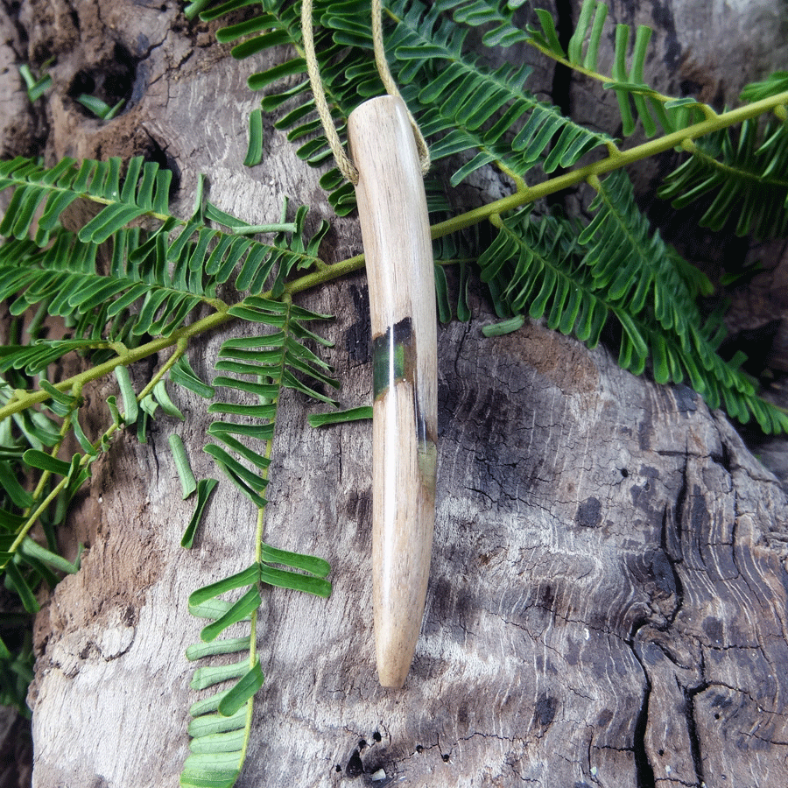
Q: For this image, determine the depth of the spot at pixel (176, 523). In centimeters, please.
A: 12.3 cm.
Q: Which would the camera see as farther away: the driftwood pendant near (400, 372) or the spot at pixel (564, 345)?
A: The spot at pixel (564, 345).
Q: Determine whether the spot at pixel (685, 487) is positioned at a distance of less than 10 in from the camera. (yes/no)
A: Yes.
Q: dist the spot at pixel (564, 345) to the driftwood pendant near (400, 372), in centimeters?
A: 3.8 cm.
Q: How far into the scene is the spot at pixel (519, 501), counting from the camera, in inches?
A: 4.9 in.
